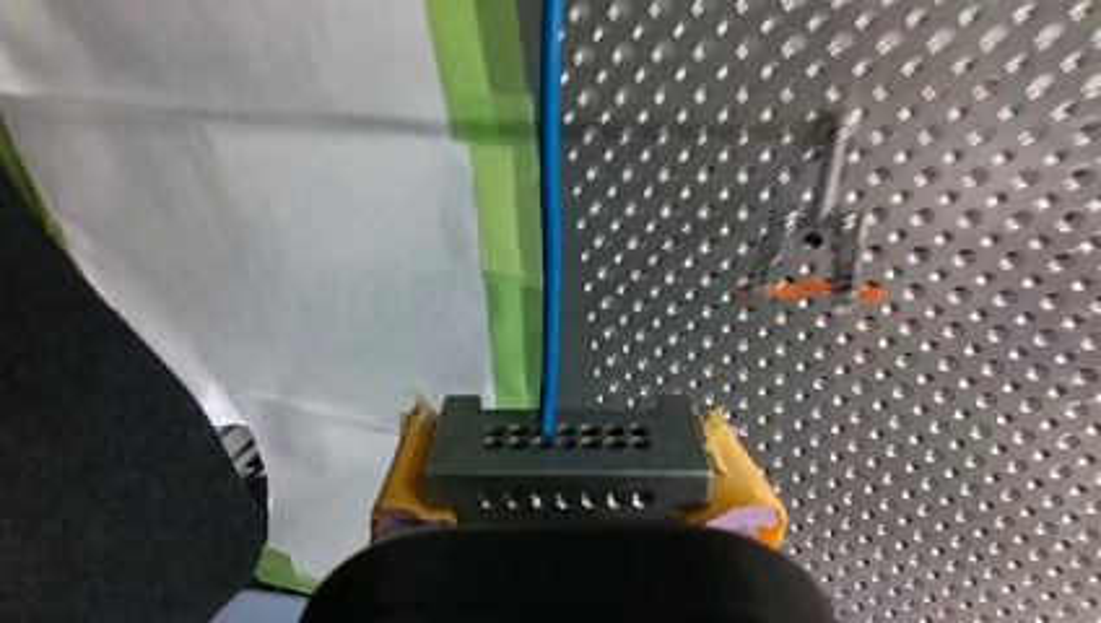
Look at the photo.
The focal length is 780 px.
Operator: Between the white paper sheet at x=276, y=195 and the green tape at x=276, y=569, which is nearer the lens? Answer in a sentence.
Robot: The green tape at x=276, y=569 and the white paper sheet at x=276, y=195 differ in depth, and the closer of them is the white paper sheet.
